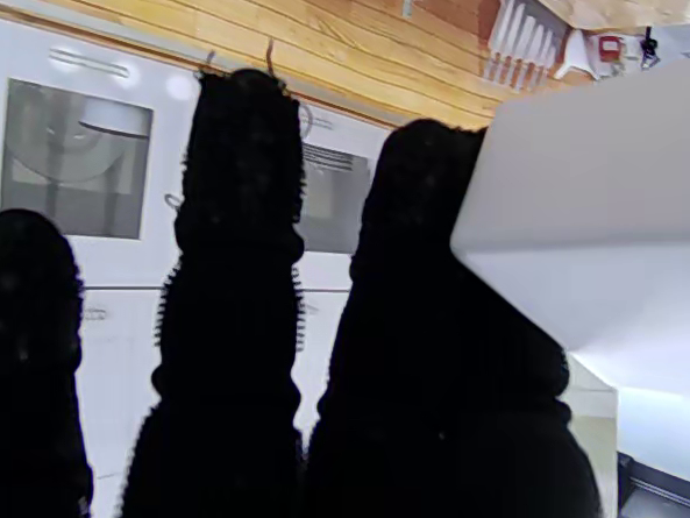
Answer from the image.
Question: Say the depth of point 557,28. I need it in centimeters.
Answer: about 101 centimeters

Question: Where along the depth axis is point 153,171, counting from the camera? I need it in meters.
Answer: about 0.58 meters

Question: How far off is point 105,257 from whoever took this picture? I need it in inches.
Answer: about 22 inches

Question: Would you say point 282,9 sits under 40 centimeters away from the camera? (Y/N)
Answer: N

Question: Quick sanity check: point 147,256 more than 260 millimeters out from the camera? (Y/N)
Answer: Y

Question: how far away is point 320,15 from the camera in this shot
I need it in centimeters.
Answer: about 71 centimeters

